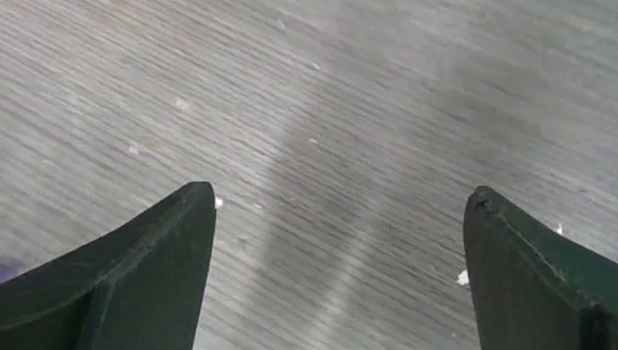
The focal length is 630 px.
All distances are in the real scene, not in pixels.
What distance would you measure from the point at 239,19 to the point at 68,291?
0.130 meters

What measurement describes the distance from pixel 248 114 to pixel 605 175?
10.8 centimetres

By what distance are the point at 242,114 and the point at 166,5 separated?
0.046 metres

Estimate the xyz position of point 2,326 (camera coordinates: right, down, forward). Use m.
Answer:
(-0.032, 0.016, 0.069)

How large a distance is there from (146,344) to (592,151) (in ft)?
0.428

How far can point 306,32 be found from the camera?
0.193 metres

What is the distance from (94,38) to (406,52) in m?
0.107

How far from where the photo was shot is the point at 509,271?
0.357 feet

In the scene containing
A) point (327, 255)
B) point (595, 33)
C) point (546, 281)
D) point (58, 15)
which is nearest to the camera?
point (546, 281)

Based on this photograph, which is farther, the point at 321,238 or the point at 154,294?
the point at 321,238

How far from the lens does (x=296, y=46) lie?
7.64 inches

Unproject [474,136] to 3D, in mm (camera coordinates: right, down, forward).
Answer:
(49, -12, 181)

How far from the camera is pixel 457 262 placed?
0.184 metres

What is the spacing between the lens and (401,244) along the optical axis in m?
0.188

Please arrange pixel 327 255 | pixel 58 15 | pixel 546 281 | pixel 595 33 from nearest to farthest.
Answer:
pixel 546 281 → pixel 595 33 → pixel 327 255 → pixel 58 15

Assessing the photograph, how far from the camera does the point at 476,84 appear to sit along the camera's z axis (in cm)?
18.0

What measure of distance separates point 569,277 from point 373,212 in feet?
0.337

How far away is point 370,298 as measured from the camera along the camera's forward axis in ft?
0.628

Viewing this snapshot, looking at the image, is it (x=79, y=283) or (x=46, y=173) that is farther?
(x=46, y=173)

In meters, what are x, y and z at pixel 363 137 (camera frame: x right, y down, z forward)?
(0.017, -0.012, 0.190)

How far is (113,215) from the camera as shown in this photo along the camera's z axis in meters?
0.214

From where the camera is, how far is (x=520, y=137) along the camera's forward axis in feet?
0.581

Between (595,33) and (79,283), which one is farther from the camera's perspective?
(595,33)
